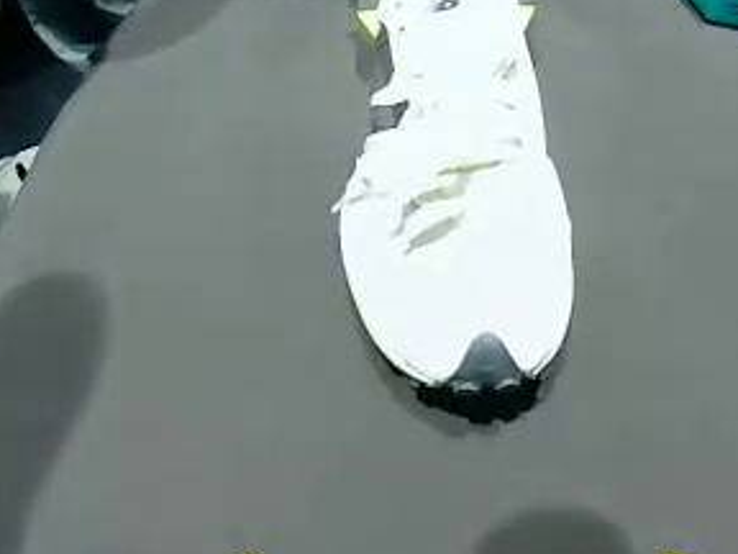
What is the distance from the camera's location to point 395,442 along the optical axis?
0.230 m

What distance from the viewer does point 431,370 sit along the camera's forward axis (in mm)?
199

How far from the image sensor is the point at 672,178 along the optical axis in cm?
29.8

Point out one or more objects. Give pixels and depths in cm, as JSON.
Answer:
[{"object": "sneaker", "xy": [454, 170], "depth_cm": 22.1}]

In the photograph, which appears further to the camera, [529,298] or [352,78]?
[352,78]

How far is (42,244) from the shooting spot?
34.6 cm

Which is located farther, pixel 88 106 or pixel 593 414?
pixel 88 106

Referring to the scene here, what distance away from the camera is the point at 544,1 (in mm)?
442

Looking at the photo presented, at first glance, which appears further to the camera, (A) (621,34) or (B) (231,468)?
(A) (621,34)

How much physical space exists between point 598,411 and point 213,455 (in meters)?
0.179

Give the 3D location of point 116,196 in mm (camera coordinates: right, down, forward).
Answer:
(-180, -63, 357)

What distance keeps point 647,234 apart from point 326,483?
0.705 feet

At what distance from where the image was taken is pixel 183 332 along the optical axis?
280 millimetres

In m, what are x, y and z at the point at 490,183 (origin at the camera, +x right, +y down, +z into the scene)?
(0.048, -0.039, 0.216)

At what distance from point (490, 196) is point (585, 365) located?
0.093 meters

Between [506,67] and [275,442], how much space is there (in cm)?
20.7

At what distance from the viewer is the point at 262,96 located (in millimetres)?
394

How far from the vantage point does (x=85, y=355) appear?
28.3 cm
